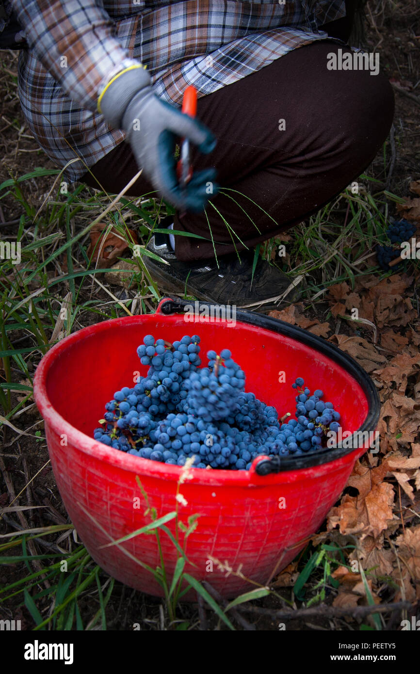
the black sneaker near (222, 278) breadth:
9 cm
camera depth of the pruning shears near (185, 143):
94 cm
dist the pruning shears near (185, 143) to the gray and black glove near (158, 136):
4 cm
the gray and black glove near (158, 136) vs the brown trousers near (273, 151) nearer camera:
the gray and black glove
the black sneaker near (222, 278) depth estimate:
139 cm
